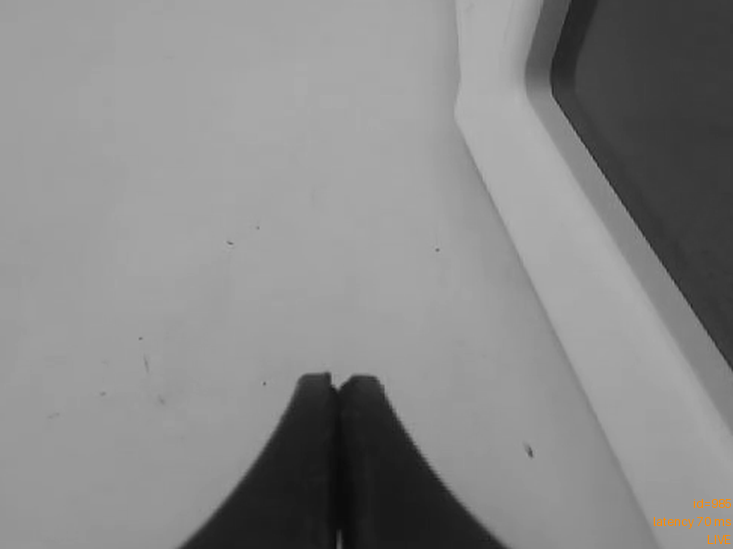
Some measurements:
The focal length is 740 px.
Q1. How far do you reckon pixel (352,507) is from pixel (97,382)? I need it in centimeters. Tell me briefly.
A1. Around 19.6 cm.

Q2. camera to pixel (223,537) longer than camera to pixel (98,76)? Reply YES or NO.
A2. NO.

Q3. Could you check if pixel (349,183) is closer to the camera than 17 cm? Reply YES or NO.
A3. NO.

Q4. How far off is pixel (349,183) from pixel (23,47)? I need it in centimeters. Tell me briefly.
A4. About 20.8 cm apart.

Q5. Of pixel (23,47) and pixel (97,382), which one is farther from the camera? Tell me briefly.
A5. The more distant is pixel (23,47).

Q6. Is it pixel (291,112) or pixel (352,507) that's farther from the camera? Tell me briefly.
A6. Pixel (291,112), by depth.

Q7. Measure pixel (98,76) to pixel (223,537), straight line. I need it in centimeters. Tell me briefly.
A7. They're about 36.8 cm apart.

